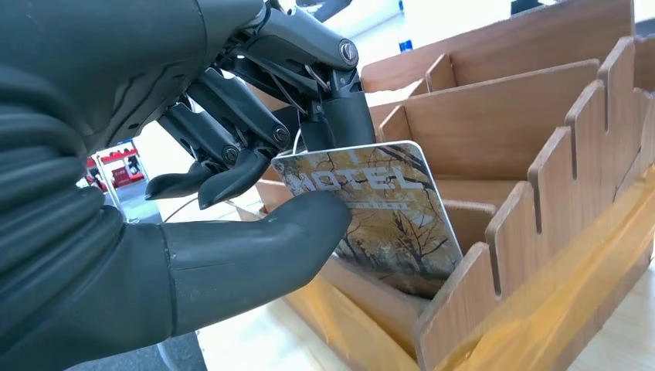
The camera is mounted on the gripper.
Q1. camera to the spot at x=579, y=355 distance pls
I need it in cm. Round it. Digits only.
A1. 13

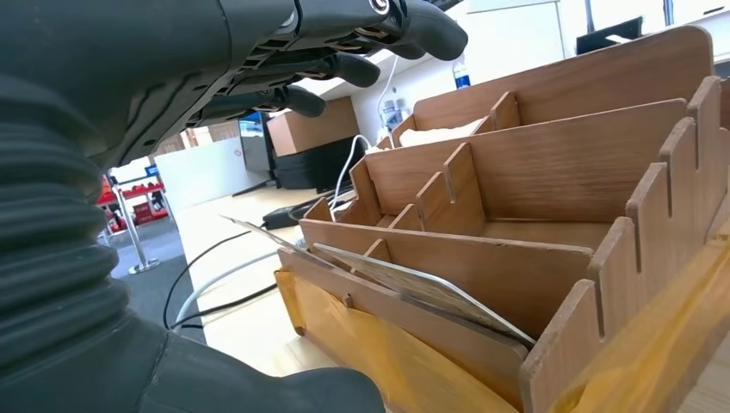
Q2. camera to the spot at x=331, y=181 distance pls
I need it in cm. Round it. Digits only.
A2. 100

